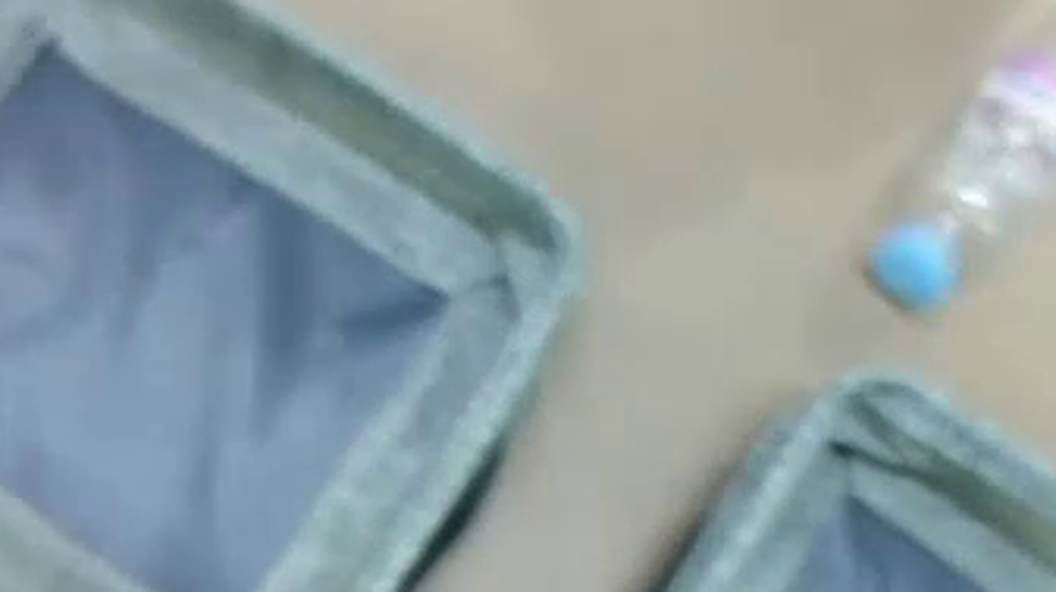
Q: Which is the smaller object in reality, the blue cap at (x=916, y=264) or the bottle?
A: the blue cap
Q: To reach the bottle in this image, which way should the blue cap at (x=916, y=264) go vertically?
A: up
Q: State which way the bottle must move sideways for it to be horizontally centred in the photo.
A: left
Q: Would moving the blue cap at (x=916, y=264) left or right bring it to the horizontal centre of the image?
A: left
